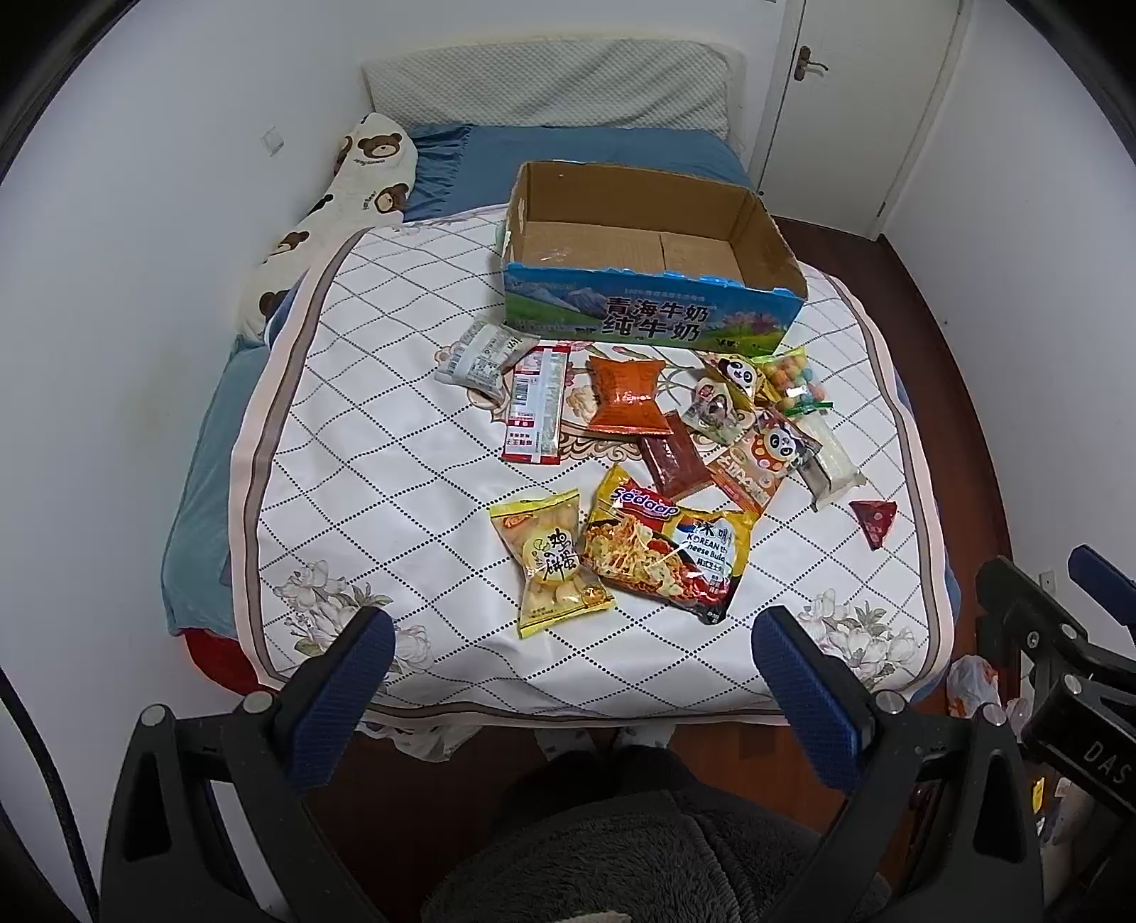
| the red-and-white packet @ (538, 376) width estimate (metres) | 0.055 |
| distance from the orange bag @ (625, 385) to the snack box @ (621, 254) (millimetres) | 248 |
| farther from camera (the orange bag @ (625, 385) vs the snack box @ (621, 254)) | snack box |
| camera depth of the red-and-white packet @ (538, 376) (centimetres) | 47.1 |
